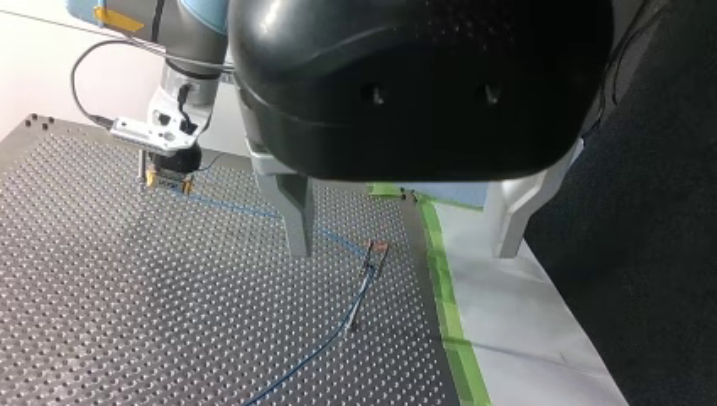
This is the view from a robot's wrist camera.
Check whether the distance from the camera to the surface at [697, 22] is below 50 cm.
Nope.
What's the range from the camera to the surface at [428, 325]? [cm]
84.3 cm.
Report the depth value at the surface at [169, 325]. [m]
0.705 m.
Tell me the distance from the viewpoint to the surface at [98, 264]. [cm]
75.7 cm.
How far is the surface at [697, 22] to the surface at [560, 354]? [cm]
63.9 cm.
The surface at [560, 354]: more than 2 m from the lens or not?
Nope.
